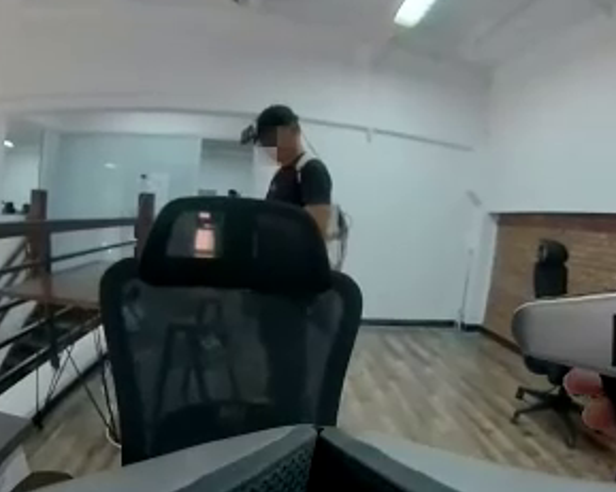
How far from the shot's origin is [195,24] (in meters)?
2.868

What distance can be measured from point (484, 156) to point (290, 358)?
362.0cm

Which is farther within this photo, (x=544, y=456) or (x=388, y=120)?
(x=388, y=120)

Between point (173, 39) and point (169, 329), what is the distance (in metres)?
3.416

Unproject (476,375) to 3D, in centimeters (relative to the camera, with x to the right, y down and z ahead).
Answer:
(135.1, 103.0, 226.7)

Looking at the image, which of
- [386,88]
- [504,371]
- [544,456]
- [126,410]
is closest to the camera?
[126,410]

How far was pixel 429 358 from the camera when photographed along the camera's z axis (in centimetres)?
257.5

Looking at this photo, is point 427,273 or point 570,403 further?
point 427,273

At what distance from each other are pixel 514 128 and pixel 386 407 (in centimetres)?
294.6

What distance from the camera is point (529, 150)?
2.682m

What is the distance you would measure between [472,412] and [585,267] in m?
1.530

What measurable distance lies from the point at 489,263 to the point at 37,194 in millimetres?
5014

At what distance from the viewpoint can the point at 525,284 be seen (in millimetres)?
2770

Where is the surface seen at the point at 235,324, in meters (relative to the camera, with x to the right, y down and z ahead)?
(-0.139, 0.150, 0.591)

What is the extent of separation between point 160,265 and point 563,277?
7.521 ft

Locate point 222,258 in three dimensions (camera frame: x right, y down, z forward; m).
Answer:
(-0.158, 0.023, 0.583)

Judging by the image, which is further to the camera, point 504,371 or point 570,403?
point 504,371

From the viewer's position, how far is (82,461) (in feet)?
3.441

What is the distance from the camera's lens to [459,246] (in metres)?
3.392

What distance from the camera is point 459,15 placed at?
2.583 meters

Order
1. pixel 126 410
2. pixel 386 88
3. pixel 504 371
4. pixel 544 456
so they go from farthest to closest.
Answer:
pixel 386 88
pixel 504 371
pixel 544 456
pixel 126 410

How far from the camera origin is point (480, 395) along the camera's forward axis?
1.965 meters

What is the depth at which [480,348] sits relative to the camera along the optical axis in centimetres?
287.1
